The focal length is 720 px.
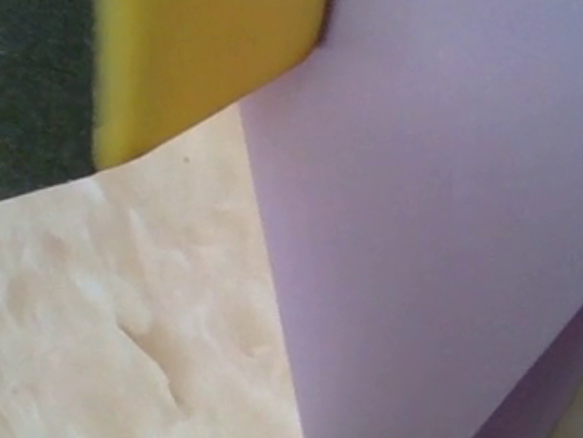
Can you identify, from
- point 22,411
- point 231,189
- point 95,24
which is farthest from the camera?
point 22,411

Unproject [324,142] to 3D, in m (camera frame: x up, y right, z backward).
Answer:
(0.011, 0.005, -0.111)

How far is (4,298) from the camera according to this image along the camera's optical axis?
19.5 centimetres

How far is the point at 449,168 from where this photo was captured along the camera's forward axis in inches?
3.83

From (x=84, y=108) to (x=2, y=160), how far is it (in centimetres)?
1.2

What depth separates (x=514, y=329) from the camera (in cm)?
9.3

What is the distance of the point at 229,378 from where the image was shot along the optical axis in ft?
0.440

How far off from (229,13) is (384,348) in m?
0.053

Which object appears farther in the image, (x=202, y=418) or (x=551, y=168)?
(x=202, y=418)

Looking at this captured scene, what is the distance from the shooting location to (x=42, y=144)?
0.085 meters

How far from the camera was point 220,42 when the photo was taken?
9.2 centimetres

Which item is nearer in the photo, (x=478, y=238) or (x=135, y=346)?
(x=478, y=238)

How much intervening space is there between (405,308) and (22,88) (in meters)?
0.060

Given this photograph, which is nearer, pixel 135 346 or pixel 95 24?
pixel 95 24

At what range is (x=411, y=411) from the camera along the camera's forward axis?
10.6 cm

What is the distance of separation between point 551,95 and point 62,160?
0.193 ft

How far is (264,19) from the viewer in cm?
9.6

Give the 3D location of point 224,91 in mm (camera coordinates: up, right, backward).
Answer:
(17, -9, -96)

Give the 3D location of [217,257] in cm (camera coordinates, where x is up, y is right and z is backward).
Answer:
(-0.7, -1.4, -13.1)

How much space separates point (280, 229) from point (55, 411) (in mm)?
103

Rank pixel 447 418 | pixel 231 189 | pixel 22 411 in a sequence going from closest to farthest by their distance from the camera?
pixel 447 418 → pixel 231 189 → pixel 22 411

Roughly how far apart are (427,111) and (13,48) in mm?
53

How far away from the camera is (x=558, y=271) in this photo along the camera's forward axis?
0.291 feet
